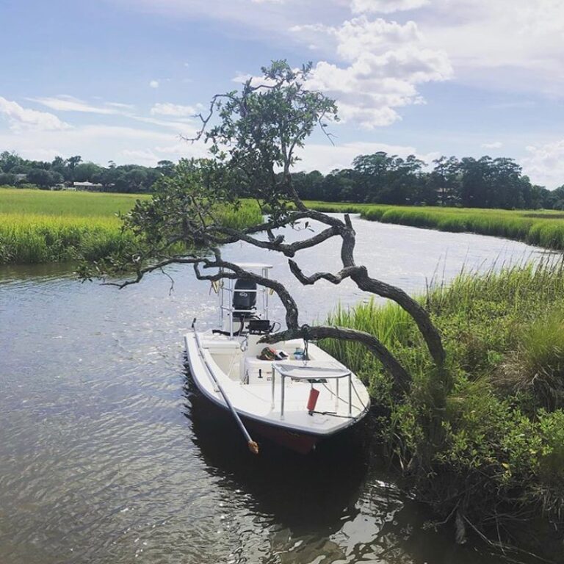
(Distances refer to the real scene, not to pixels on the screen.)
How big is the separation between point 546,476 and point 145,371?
320 inches

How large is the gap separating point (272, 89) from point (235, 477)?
5167mm

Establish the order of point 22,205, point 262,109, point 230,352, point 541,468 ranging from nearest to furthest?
point 541,468 → point 262,109 → point 230,352 → point 22,205

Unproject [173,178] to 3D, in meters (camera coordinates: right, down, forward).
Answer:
(-1.50, -1.43, 7.75)

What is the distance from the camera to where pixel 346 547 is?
5.95 m

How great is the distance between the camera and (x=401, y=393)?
8.14 metres

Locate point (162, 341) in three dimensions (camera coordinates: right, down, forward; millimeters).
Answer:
(-2987, 1480, 13969)

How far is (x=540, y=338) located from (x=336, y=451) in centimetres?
315

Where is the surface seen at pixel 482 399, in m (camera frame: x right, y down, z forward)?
(2.30, 1.34, 6.41)

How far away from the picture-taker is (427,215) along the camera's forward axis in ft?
189

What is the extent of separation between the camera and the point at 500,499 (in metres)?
6.15

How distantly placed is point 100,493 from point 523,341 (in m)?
5.86

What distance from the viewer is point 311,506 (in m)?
6.71

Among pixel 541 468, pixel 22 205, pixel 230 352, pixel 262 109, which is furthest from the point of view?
pixel 22 205

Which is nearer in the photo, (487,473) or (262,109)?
(487,473)

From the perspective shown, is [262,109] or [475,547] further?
[262,109]

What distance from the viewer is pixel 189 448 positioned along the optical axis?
27.0 feet

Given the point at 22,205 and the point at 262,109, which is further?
the point at 22,205

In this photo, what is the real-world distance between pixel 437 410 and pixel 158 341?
8834mm

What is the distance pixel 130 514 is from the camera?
6.52 metres

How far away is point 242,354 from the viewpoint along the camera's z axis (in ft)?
34.1

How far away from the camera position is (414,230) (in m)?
53.5

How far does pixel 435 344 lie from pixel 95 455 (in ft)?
16.4
